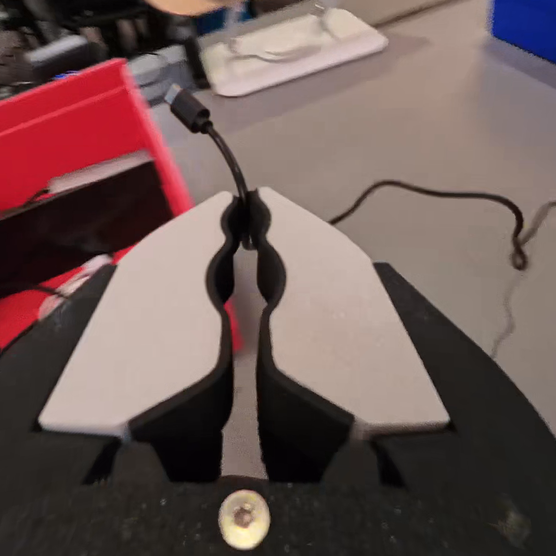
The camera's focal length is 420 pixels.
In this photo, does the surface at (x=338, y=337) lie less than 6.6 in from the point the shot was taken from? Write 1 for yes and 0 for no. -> 1
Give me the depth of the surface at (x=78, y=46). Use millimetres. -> 459 mm
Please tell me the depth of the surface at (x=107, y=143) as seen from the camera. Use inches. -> 16.1 in
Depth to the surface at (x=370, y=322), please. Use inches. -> 3.3 in
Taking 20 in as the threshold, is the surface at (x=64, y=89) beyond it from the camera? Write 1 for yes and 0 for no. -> 0
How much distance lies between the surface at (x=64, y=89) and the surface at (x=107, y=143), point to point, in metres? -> 0.065 m
